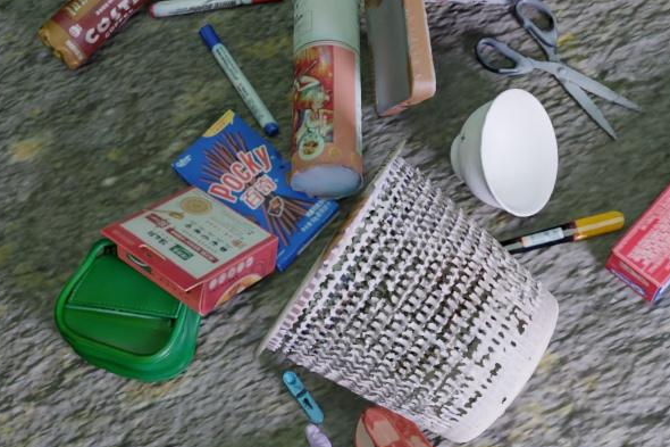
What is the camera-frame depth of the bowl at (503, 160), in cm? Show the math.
Edges: (513, 88), (514, 215)
Real size parallel to the image plane: about 12.0 cm
Size in the image = sqrt((514 - 513)^2 + (215 - 88)^2) = 127 px
Focal length: about 1040 px
Depth = focal length * real size / size in the image = 1040 * 12.0 / 127 = 98.3 cm
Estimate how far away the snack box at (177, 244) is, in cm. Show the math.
Edges: (100, 231), (275, 267)
Real size parallel to the image plane: about 16.6 cm
Size in the image = sqrt((275 - 100)^2 + (267 - 231)^2) = 179 px
Depth = focal length * real size / size in the image = 1040 * 16.6 / 179 = 96.4 cm
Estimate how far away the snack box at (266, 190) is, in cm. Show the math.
Edges: (201, 135), (310, 241)
Real size parallel to the image plane: about 15.1 cm
Size in the image = sqrt((310 - 201)^2 + (241 - 135)^2) = 152 px
Depth = focal length * real size / size in the image = 1040 * 15.1 / 152 = 103.3 cm
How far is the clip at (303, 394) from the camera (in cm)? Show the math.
Edges: (285, 371), (321, 423)
Real size parallel to the image plane: about 5.8 cm
Size in the image = sqrt((321 - 285)^2 + (423 - 371)^2) = 63 px
Depth = focal length * real size / size in the image = 1040 * 5.8 / 63 = 95.7 cm
